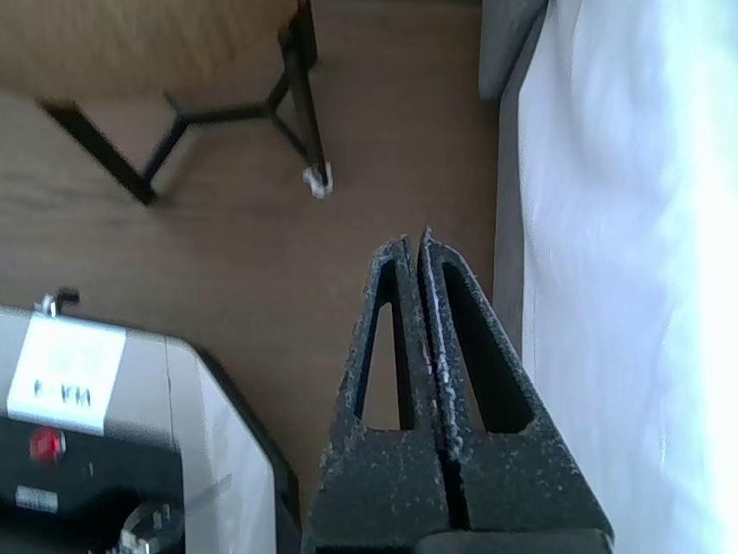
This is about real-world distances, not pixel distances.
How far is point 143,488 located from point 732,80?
1.937 ft

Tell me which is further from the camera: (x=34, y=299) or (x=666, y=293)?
(x=34, y=299)

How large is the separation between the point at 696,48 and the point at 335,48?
823 mm

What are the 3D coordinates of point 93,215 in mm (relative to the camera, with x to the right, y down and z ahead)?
(-436, -98, 867)

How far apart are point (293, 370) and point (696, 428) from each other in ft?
2.155

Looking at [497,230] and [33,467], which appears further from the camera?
[497,230]

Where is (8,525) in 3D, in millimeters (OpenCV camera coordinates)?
(-403, 277, 607)

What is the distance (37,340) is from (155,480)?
212 millimetres

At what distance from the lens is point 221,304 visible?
83.0cm

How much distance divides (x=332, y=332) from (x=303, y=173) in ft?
0.855

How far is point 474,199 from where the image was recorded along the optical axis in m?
0.874

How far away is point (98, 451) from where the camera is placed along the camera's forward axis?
1.891 feet

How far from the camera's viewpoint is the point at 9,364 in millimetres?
605

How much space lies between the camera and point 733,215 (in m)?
0.199

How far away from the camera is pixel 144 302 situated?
0.830m

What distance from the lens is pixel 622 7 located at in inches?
11.67

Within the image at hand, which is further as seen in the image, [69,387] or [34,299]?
[34,299]

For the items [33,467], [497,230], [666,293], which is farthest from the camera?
[497,230]

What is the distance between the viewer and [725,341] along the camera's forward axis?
19.3cm

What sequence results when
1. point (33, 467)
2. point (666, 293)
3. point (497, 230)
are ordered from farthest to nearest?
point (497, 230) → point (33, 467) → point (666, 293)

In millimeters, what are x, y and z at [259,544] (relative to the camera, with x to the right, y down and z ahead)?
(-109, 268, 552)

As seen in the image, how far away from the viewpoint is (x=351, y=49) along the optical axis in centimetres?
96.3

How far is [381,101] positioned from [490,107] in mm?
182
